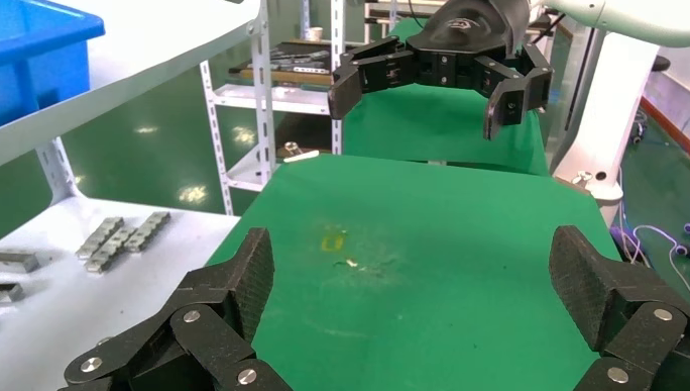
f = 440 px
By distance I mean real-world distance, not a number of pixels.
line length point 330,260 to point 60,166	60.8 cm
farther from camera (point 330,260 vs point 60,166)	point 60,166
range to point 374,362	46.1 cm
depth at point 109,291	68.1 cm
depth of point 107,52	46.8 cm
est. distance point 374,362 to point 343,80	30.5 cm
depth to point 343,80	29.6 cm
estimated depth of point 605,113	157.0 cm
